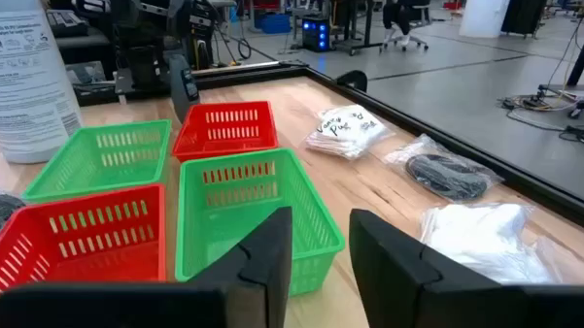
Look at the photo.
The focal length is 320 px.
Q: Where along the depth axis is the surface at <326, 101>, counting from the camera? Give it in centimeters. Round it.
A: ~63cm
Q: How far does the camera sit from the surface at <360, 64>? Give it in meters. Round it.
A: ~4.41m
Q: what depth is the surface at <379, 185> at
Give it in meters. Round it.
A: ~0.38m
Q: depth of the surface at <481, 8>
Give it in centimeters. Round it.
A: ~507cm
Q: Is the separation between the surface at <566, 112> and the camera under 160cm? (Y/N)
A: N
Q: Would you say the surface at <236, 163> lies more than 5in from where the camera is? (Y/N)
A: Y
